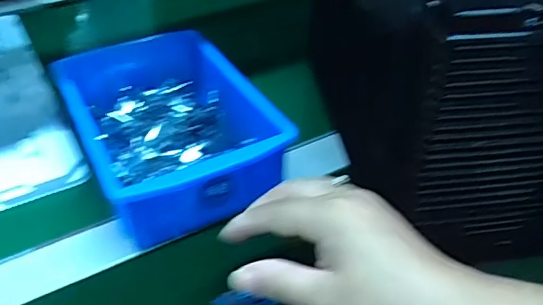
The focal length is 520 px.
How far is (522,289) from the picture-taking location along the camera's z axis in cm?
25.2

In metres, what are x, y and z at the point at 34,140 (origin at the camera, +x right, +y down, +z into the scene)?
(-0.206, -0.010, 0.456)

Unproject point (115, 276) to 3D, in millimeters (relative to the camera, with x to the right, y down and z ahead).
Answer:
(-105, 84, 352)

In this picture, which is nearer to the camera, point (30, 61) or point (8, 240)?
point (8, 240)

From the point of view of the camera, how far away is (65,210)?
469 mm

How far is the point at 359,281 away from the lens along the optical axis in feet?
0.81

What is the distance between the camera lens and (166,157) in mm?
412

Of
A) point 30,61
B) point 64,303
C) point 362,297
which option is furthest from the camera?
point 30,61

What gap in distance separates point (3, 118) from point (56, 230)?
0.11 m

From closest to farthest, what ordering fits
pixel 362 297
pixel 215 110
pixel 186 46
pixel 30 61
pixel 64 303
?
pixel 362 297 < pixel 64 303 < pixel 215 110 < pixel 186 46 < pixel 30 61

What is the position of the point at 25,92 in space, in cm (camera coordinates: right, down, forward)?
(-23.6, -5.8, 50.3)

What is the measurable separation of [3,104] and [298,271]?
14.32 inches

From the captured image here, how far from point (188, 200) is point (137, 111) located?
115 millimetres

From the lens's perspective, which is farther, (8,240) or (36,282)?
(8,240)

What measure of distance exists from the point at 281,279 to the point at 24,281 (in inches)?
7.90

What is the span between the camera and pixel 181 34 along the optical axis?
1.619 feet

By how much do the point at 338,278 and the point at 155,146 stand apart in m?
0.21

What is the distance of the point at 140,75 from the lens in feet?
1.59

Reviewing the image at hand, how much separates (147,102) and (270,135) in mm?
135

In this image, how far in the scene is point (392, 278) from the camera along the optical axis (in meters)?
0.24

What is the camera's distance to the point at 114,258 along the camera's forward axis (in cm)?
36.4

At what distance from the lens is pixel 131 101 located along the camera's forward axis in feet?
1.50
